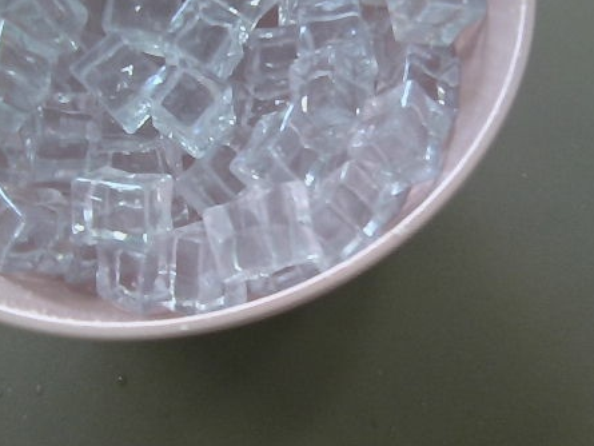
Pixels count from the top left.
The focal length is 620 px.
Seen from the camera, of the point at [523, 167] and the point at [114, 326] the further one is the point at [523, 167].
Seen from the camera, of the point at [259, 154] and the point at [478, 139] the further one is the point at [259, 154].
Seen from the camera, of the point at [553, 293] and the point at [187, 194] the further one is the point at [553, 293].
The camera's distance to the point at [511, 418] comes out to 0.214 m.
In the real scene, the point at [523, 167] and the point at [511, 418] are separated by 0.095 m, point to point.
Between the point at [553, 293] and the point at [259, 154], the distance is 0.121 m.
